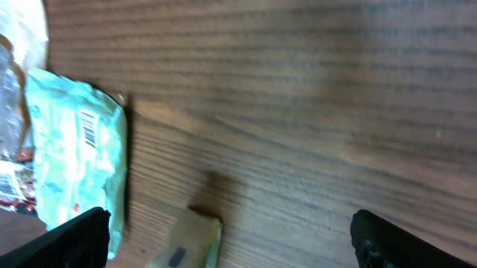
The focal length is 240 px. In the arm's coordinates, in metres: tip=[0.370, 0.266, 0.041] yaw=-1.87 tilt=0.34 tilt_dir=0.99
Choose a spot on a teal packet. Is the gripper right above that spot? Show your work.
Teal packet: pixel (77, 115)
Where the gripper would land: (263, 168)
Error right in the image ≈ -0.114 m
Error up in the image ≈ 0.026 m
Image right, in the arm's axes = (cos(yaw), sin(yaw)) = (cos(-1.87), sin(-1.87)) = (-0.295, -0.956)
Image up, in the arm's axes = (-sin(yaw), cos(yaw)) = (0.956, -0.295)
Move = error right × image right + error up × image up = -0.114 × (-0.295, -0.956) + 0.026 × (0.956, -0.295) = (0.058, 0.101) m
Target = tip + move = (0.370, 0.266) + (0.058, 0.101) = (0.428, 0.367) m
Length of the move = √(0.058² + 0.101²) = 0.116 m
Lined up (within 0.02 m)? 0.116 ≥ 0.02, so no
